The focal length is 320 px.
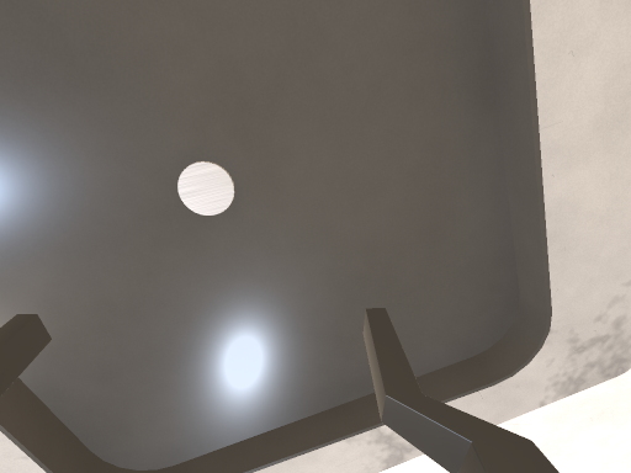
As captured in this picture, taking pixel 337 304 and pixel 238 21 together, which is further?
pixel 337 304

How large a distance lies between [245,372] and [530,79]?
0.567 feet

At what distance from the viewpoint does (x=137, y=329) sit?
0.478ft

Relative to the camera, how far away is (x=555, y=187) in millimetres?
148

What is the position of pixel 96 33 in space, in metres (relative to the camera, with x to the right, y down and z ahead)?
(-0.072, -0.067, 0.105)

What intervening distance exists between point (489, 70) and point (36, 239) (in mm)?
190

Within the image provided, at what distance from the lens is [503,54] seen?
115 mm

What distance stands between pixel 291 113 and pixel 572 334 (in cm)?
19.8

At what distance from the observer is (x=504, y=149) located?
0.439 feet

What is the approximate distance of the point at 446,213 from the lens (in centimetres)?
14.3

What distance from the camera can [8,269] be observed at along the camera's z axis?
0.129 metres

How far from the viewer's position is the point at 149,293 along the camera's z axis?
0.460 feet

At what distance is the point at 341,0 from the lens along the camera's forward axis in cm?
10.9

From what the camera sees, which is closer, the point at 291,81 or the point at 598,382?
the point at 291,81

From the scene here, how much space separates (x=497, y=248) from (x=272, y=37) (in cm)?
13.3

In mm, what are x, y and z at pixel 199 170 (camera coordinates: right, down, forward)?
(-45, -25, 122)

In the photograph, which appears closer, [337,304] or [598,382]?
[337,304]
